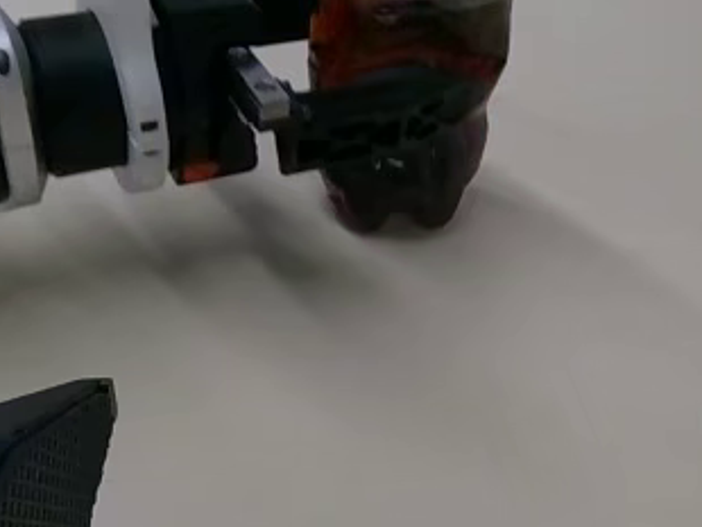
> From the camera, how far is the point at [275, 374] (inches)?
12 in.
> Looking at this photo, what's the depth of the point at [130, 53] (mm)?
264 mm.
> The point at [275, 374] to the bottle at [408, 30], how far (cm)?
12 cm.
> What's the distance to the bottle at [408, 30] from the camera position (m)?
0.30 m.
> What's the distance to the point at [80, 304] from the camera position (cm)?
31 cm.
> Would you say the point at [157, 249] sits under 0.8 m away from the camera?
Yes.
